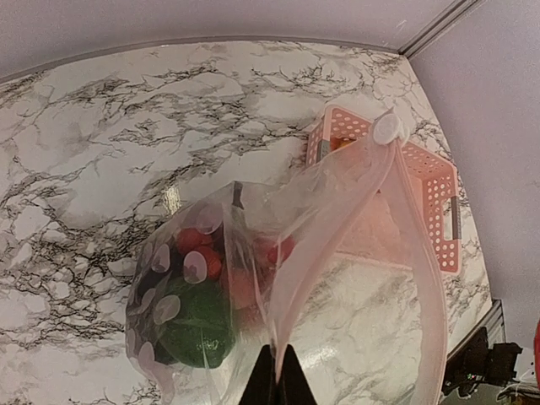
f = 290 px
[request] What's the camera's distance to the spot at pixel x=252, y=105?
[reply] about 42.6 cm
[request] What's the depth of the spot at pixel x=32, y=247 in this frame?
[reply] about 26.8 cm
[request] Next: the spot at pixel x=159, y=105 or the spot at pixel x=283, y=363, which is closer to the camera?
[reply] the spot at pixel x=283, y=363
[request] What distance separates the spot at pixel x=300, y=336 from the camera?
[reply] about 37.0 cm
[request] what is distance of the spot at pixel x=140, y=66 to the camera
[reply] about 37.3 cm
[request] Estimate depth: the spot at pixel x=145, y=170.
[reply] about 34.6 cm
